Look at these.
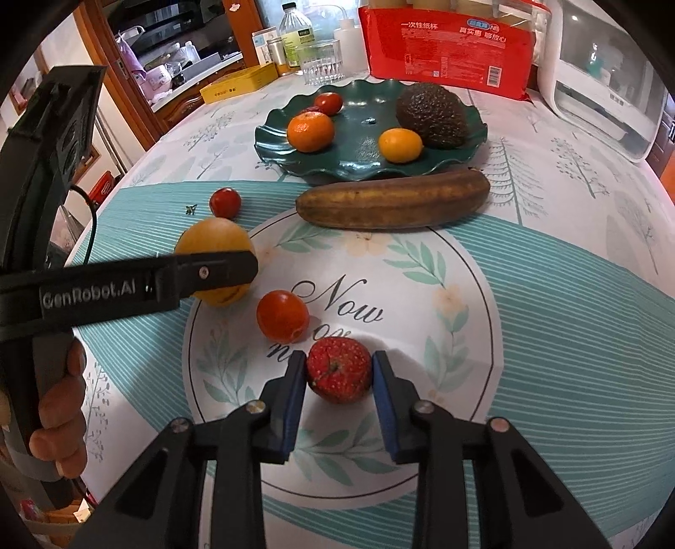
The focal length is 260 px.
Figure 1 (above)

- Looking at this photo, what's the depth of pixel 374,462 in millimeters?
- 107mm.
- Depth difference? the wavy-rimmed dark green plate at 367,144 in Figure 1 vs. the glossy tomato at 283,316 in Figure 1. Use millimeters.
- 87mm.
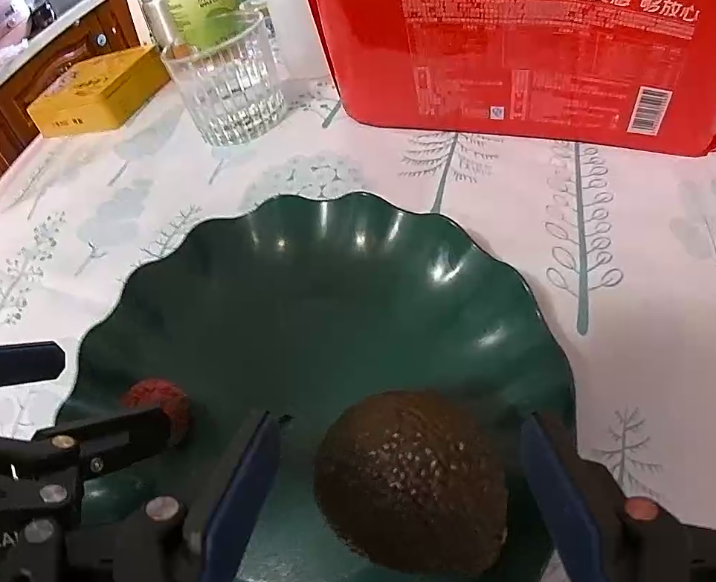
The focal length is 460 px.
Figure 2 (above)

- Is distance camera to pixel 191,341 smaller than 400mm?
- Yep.
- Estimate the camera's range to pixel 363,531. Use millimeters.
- 126mm.
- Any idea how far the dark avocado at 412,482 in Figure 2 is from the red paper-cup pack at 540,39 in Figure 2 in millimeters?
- 230mm.
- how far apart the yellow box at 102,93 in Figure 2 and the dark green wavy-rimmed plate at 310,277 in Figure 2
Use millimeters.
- 336mm.
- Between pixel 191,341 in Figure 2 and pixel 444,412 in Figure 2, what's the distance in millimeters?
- 147mm.
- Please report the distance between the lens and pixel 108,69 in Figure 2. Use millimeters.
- 410mm.
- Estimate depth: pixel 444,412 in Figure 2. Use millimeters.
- 133mm.
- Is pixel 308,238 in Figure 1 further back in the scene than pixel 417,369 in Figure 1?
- Yep.
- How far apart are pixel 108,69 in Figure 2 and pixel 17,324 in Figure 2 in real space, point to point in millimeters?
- 302mm.
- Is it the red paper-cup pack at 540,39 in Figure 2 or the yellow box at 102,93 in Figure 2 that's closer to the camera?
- The red paper-cup pack.
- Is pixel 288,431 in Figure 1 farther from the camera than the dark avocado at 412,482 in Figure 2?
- Nope.
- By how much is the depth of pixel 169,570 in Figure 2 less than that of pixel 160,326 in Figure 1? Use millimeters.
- 103mm.
